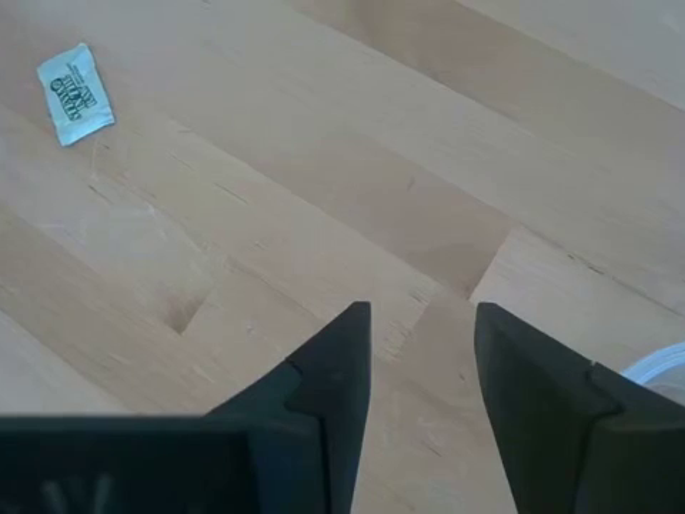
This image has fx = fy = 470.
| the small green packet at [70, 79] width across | 4 cm |
